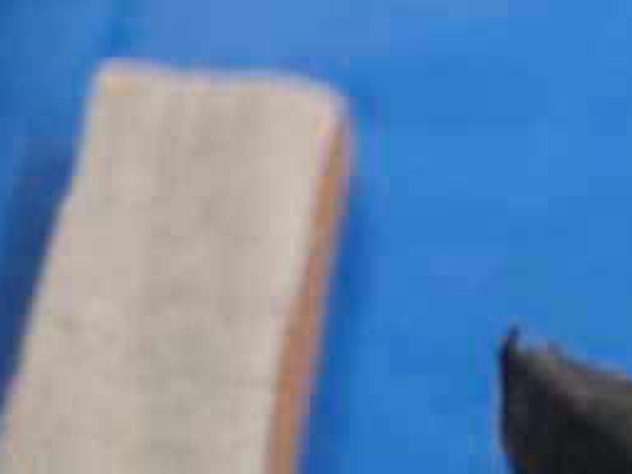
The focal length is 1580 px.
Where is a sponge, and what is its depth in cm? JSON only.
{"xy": [169, 348], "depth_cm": 31.1}
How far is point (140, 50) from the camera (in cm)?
38.8
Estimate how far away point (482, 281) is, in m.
0.340
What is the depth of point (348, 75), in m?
0.373
